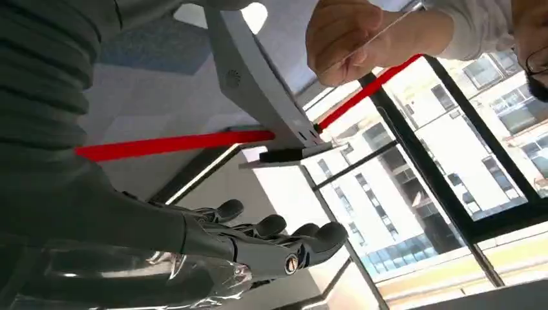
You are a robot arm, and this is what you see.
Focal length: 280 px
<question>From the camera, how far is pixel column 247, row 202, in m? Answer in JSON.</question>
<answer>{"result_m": 3.393}</answer>
